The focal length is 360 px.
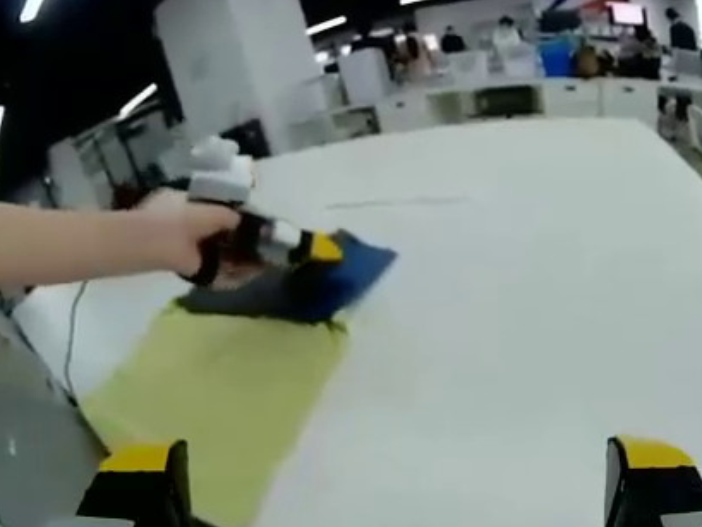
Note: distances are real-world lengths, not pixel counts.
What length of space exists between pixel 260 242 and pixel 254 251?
0.040ft

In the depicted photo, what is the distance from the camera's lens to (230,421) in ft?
1.041

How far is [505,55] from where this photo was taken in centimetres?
202.0

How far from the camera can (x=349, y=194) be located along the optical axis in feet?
2.536

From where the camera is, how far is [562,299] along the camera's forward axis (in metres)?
0.319

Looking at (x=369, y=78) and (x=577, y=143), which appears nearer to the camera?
(x=577, y=143)

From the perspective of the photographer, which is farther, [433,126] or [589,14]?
[589,14]

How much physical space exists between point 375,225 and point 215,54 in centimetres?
314.7

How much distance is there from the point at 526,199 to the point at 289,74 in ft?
10.594

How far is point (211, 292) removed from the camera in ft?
1.808

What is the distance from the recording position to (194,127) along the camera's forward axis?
10.904 feet

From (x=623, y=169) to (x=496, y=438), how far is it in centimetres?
59.5

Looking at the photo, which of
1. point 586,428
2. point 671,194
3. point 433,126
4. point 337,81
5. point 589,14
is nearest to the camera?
point 586,428

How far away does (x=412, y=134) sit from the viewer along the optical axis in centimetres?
113.2

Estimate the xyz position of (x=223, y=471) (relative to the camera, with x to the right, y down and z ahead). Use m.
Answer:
(-0.117, 0.177, 0.268)

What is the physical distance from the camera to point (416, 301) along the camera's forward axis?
393 mm

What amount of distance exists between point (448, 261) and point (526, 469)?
28.3 cm

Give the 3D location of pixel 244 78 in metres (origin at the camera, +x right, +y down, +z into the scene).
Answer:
(-0.966, -1.615, 2.805)

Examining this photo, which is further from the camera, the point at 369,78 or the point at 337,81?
the point at 337,81

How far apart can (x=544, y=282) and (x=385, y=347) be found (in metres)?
0.185

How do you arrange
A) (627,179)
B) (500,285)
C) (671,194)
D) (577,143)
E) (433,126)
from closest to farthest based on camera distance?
1. (500,285)
2. (671,194)
3. (627,179)
4. (577,143)
5. (433,126)

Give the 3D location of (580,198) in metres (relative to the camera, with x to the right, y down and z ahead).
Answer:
(0.353, -0.108, 0.479)

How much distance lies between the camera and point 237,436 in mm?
299
